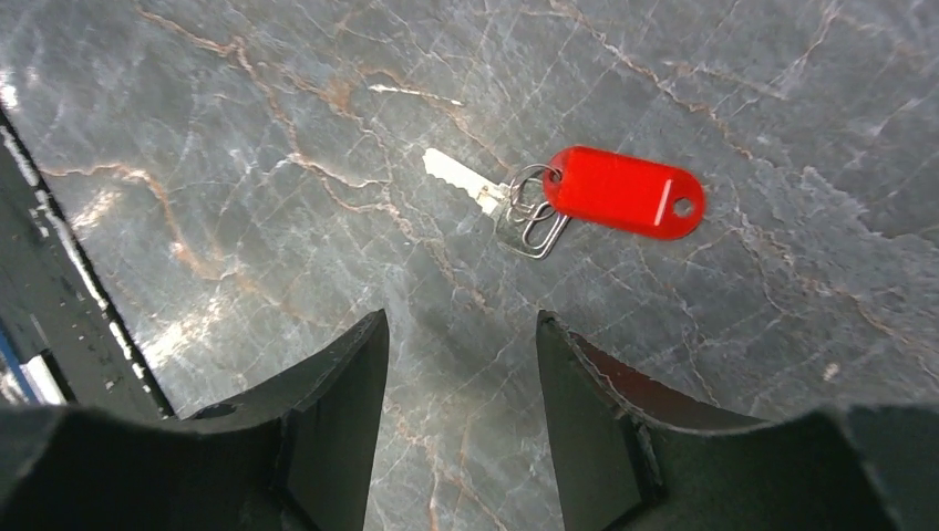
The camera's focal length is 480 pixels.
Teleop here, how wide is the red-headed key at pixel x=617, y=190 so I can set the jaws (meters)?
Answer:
Roughly 0.021 m
